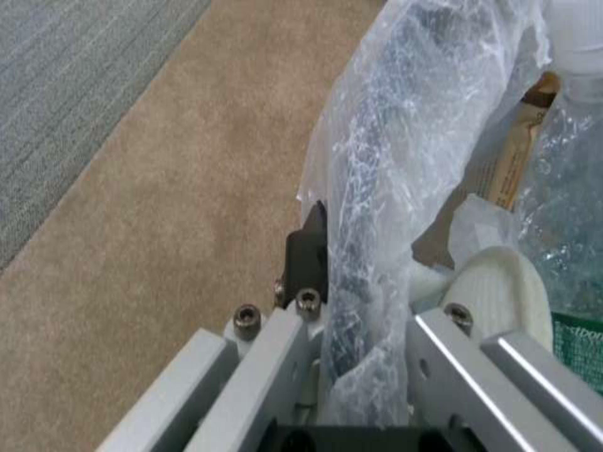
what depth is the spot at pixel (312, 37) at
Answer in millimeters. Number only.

764

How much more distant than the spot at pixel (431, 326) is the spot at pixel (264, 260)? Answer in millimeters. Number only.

387

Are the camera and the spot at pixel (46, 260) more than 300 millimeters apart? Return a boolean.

True

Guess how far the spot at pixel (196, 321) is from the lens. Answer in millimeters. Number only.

421

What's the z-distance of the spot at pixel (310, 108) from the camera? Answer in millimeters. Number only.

643

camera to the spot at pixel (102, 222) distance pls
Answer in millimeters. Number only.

472

